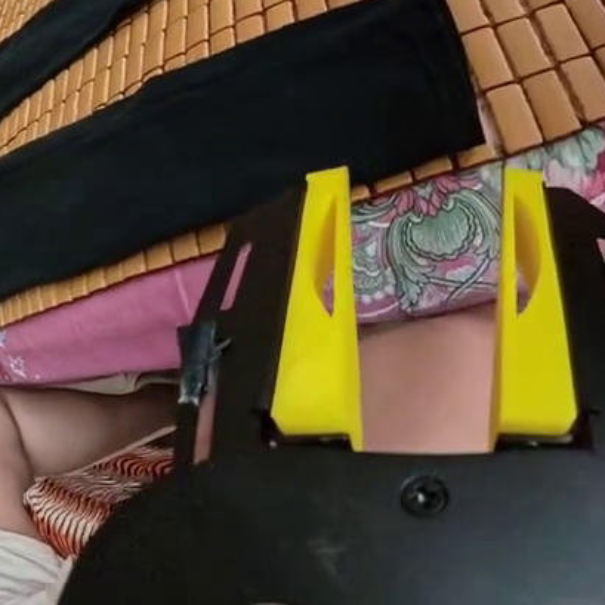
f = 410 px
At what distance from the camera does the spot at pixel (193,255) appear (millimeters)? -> The spot at pixel (193,255) sits 282 millimetres from the camera.
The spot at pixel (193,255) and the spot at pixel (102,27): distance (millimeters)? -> The spot at pixel (102,27) lies at a distance from the spot at pixel (193,255) of about 274 millimetres.
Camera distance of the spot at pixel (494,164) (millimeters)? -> Relative to the camera, the spot at pixel (494,164) sits at a depth of 196 millimetres.
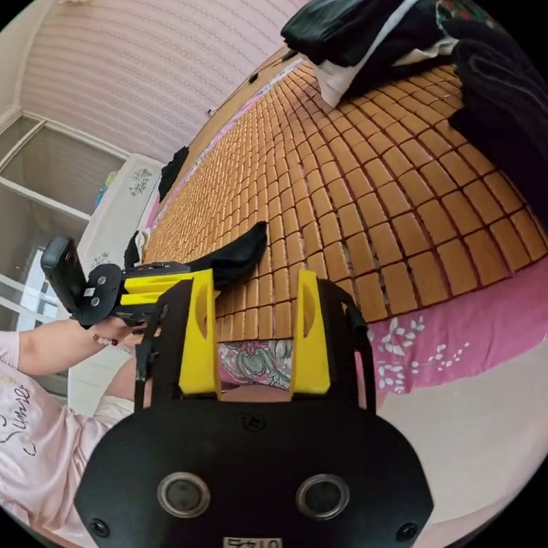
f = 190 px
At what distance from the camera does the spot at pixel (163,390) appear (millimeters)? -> The spot at pixel (163,390) sits 52 millimetres from the camera.
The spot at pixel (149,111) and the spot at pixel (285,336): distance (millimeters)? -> The spot at pixel (285,336) lies at a distance from the spot at pixel (149,111) of about 2249 millimetres.
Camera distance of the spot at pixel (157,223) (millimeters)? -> Relative to the camera, the spot at pixel (157,223) sits at a depth of 1194 millimetres.
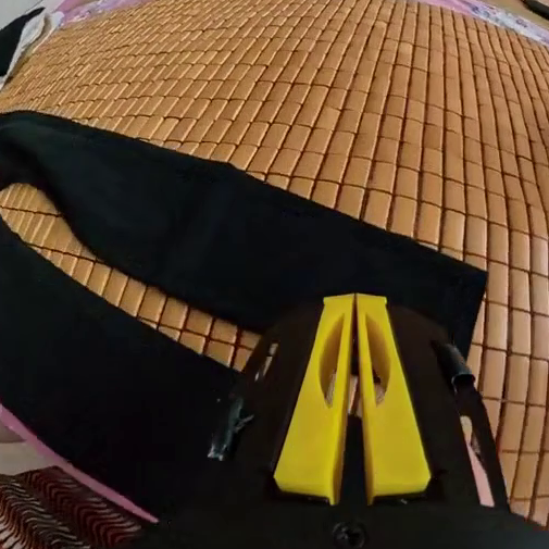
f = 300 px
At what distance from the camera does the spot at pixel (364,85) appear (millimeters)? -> The spot at pixel (364,85) sits 341 millimetres from the camera.
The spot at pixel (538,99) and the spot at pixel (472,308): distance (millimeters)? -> The spot at pixel (472,308) lies at a distance from the spot at pixel (538,99) of about 399 millimetres.
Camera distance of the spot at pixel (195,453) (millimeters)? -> Relative to the camera, the spot at pixel (195,453) sits at a depth of 209 millimetres.
